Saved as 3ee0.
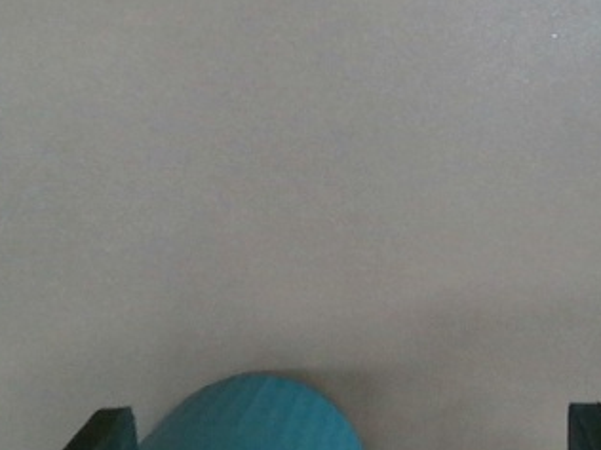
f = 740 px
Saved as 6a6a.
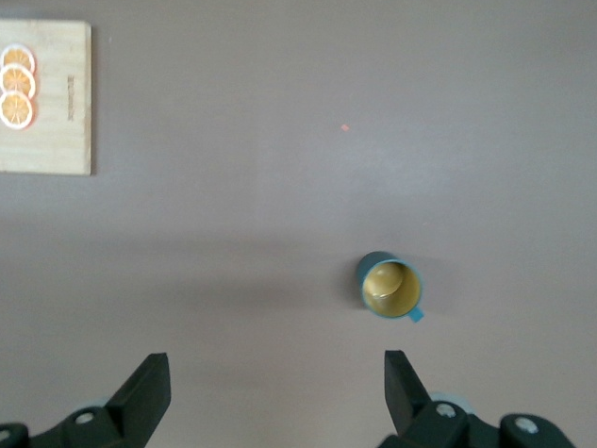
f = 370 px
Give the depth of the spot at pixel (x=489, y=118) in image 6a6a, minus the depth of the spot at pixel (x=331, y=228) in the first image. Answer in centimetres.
30.0 centimeters.
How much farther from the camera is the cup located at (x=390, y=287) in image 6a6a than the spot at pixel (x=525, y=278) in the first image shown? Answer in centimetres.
33.6 centimeters.
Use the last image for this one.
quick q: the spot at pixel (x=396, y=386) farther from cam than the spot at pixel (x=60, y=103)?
No.
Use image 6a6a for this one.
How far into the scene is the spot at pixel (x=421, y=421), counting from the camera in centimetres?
Around 10.0 centimeters.
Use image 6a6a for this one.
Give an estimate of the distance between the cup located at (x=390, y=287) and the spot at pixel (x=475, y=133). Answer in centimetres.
Around 27.0 centimeters.
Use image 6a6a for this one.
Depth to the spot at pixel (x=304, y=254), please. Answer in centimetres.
Around 58.6 centimeters.
